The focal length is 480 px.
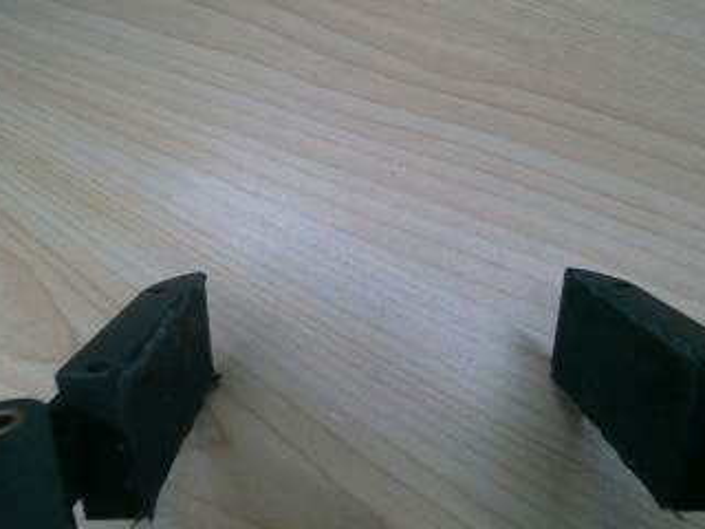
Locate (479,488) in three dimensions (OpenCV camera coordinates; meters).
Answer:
(0.024, 0.043, 0.093)

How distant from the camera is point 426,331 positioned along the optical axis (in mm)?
108

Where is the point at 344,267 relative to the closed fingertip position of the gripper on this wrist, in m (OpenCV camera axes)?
(-0.008, -0.006, 0.003)

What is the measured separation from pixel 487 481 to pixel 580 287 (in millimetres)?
42

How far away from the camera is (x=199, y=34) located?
0.160 meters

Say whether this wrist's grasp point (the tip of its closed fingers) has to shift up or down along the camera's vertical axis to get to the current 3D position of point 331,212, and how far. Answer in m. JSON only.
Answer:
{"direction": "up", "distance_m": 0.020}

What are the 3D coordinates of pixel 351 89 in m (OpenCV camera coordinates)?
(0.000, -0.054, 0.146)

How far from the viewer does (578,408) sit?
3.93 inches

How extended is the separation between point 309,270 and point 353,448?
0.042 m

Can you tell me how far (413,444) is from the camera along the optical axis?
96 millimetres

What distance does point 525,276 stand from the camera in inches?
4.54

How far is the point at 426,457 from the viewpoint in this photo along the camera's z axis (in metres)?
0.095

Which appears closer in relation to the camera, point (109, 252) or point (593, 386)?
point (593, 386)

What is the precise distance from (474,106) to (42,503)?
0.138m

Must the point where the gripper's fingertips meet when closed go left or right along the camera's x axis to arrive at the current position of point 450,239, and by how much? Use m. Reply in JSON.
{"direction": "right", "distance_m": 0.018}

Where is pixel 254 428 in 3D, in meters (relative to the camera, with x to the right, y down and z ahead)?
(-0.020, 0.034, 0.097)

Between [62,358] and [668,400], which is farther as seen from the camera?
[62,358]

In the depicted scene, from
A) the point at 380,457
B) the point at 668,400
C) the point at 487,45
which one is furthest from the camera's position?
the point at 487,45

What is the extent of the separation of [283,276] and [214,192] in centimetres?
3.2

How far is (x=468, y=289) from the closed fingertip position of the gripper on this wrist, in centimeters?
2.1

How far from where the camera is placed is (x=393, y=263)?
4.59 inches

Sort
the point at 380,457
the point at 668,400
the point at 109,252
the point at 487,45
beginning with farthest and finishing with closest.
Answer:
the point at 487,45 → the point at 109,252 → the point at 380,457 → the point at 668,400

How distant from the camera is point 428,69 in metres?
0.151

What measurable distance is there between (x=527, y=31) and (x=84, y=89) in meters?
0.145

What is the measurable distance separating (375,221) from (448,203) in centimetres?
2.0

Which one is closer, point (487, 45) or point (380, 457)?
point (380, 457)

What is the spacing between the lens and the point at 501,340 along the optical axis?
0.352 feet
